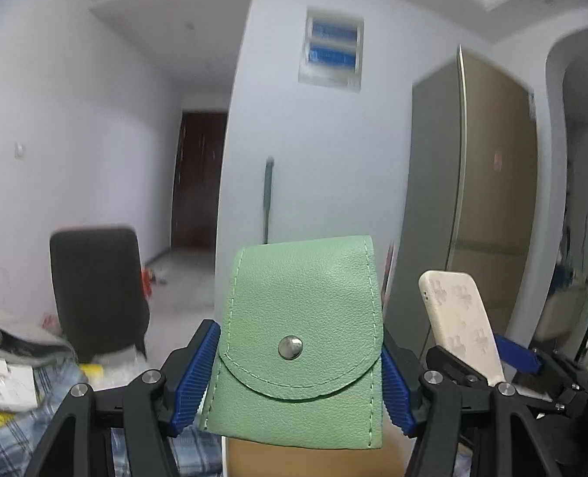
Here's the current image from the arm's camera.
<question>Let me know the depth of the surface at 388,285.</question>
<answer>1400 millimeters</answer>
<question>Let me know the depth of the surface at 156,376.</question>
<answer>71 millimeters</answer>
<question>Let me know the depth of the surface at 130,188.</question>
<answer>2421 millimeters</answer>
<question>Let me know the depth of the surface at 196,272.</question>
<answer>3096 millimeters</answer>
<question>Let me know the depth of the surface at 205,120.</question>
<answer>3577 millimeters</answer>
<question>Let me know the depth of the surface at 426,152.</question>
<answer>1111 millimeters</answer>
